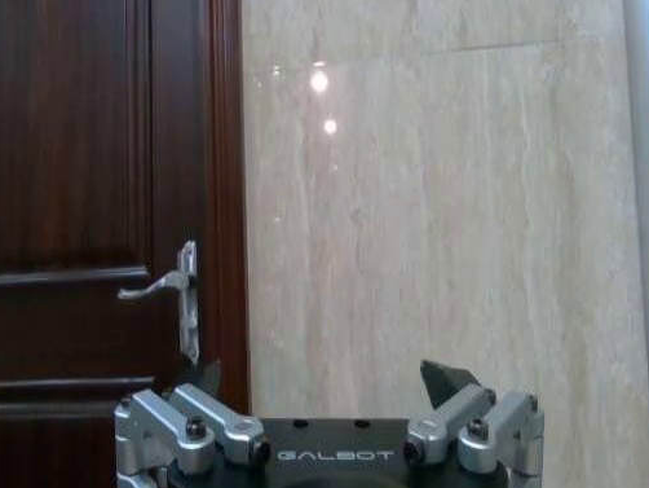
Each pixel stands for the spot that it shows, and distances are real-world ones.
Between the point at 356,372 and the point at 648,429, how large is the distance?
0.359m

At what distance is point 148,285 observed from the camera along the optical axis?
2.222 ft

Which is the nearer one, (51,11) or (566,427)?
(566,427)

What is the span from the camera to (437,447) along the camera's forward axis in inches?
5.05

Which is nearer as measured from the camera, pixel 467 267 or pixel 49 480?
pixel 467 267

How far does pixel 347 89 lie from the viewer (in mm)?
572

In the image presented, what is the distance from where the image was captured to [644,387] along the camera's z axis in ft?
1.767

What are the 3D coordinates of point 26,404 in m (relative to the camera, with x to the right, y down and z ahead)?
(-0.508, 0.205, 0.685)

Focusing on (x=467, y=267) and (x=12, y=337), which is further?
(x=12, y=337)

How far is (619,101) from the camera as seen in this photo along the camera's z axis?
1.810 ft

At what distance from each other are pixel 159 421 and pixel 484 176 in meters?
0.510

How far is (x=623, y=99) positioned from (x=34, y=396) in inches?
37.35

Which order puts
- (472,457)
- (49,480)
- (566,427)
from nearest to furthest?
(472,457) → (566,427) → (49,480)

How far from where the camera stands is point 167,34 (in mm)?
689

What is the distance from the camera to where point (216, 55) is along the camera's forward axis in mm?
568

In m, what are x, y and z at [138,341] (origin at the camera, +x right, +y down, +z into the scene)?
(-0.306, 0.120, 0.676)

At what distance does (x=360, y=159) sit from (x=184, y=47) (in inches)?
13.71

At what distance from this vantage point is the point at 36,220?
694mm

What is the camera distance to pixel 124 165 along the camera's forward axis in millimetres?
687

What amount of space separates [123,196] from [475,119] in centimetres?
55.6

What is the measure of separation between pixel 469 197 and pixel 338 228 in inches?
6.90

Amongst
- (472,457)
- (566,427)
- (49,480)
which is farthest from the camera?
(49,480)

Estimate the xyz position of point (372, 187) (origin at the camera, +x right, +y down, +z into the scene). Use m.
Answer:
(0.066, -0.058, 0.566)
